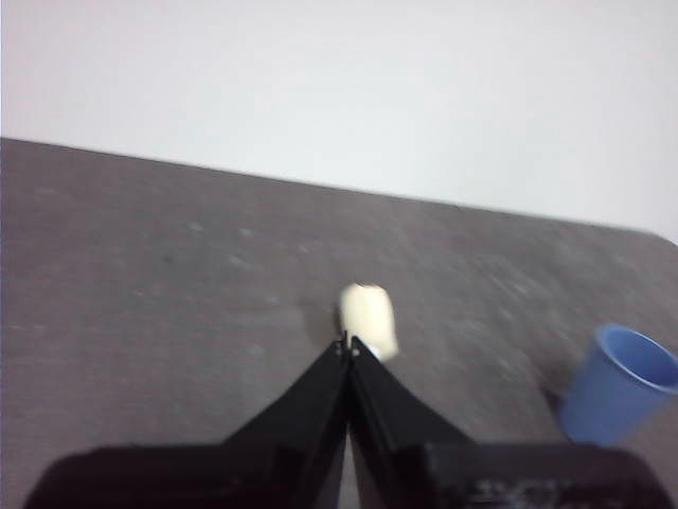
Q1. Tell me the horizontal and vertical moves to align the end effector with the cup seen at <622, 385>.
Options: 237 mm right, 180 mm up | 237 mm left, 180 mm down | 237 mm right, 180 mm down | 237 mm left, 180 mm up
A1. 237 mm right, 180 mm down

Q2. how far do the fingers have to go forward to get to the cup seen at <622, 385>
Options: 140 mm | 237 mm
A2. 237 mm

